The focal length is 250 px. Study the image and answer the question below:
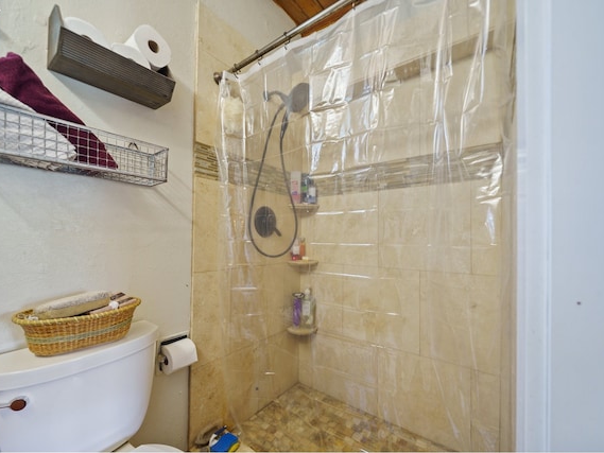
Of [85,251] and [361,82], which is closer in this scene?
[85,251]

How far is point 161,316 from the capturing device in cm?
100

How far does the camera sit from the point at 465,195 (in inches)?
32.9

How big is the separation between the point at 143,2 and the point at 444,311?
1655 mm

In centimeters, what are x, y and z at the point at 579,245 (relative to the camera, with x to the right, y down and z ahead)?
(38, 3, 35)

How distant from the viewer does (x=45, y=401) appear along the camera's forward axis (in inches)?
23.0

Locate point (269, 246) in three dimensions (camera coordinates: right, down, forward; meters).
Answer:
(-0.18, 0.11, 1.29)

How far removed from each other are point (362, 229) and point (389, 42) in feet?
2.48

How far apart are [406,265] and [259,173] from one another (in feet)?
2.74

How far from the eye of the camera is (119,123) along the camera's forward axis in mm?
883

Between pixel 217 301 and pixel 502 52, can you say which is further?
pixel 217 301

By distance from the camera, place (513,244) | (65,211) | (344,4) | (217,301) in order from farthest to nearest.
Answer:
(217,301) > (344,4) > (65,211) > (513,244)

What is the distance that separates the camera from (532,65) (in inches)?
15.6

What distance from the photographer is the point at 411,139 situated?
3.26 ft

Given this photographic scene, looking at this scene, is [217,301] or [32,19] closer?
[32,19]

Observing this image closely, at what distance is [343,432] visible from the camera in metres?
1.19

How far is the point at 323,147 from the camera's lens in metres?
1.15

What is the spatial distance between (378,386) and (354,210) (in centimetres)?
85

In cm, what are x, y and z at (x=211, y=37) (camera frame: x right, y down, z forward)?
(-45, -93, 119)

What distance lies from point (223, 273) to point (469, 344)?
1043mm

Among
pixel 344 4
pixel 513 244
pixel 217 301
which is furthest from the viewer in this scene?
pixel 217 301

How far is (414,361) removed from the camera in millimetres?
1126

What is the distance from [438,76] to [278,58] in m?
0.70
